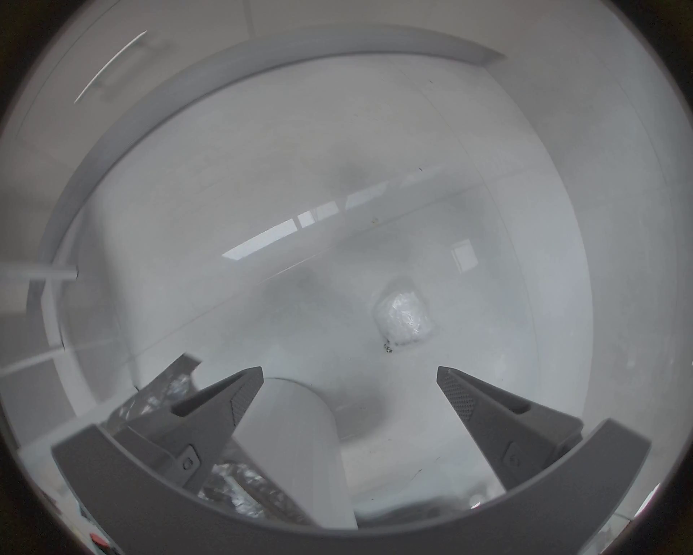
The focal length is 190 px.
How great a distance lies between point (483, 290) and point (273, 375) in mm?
393

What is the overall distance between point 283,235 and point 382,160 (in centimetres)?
20.4

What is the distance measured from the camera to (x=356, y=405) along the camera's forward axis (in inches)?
10.77

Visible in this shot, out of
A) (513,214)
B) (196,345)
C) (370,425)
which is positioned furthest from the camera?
(513,214)

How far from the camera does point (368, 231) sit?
0.277 m

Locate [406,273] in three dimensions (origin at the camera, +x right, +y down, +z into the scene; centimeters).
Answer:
(9.5, -0.7, 28.4)

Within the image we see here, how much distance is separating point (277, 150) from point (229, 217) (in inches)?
5.26

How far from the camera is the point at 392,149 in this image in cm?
28.4

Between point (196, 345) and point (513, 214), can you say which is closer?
point (196, 345)

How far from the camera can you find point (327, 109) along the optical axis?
0.888ft

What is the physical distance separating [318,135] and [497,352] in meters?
0.540

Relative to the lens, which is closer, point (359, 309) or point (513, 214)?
point (359, 309)

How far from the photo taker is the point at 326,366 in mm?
267

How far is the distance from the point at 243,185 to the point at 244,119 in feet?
0.484

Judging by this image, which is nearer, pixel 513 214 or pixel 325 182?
pixel 325 182

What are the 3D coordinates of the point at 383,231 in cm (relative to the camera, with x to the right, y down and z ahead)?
(5.8, -7.2, 27.9)

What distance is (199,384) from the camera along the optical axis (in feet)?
0.791

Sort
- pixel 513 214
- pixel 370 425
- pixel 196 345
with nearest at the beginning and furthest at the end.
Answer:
1. pixel 196 345
2. pixel 370 425
3. pixel 513 214

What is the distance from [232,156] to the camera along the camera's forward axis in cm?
25.2

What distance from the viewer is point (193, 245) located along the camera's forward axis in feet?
0.802

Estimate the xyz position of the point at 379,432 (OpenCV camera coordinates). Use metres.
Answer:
(0.060, 0.280, 0.277)

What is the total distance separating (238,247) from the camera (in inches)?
9.99

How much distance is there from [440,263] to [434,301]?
0.208 ft
